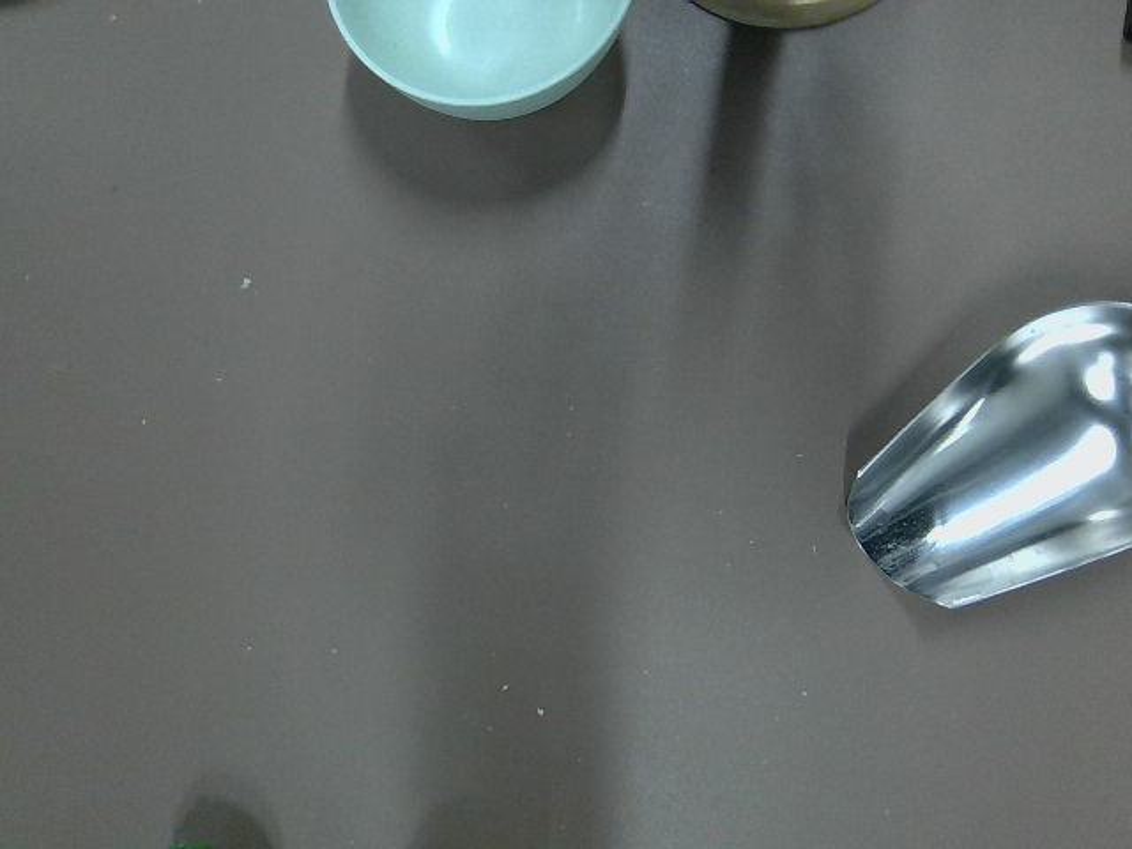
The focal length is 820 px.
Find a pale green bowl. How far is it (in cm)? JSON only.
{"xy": [481, 61], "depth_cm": 38.5}
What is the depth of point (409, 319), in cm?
38.9
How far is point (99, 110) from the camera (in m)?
0.410
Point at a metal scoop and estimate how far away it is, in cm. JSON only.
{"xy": [1000, 490], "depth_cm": 34.7}
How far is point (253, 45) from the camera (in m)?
0.405
